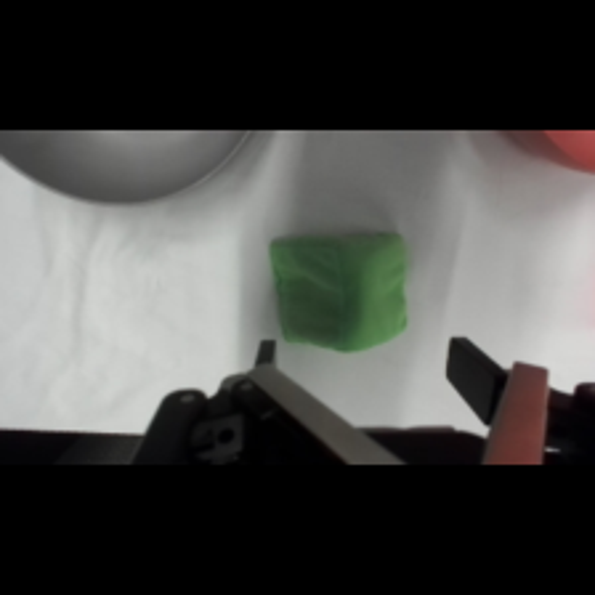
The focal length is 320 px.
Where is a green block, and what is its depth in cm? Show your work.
Pixel: (341, 293)
Opposite edges: (281, 296), (403, 291)
Apparent size = √((403 - 281)² + (296 - 291)²) = 122 px
Real size ≈ 8.8 cm
Distance from the camera = focal length · real size / apparent size = 320 · 8.8 / 122 = 23.1 cm
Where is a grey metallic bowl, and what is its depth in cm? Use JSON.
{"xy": [107, 166], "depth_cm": 20.9}
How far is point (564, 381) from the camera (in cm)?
28.1
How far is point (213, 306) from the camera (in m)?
0.26
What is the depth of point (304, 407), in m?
0.09
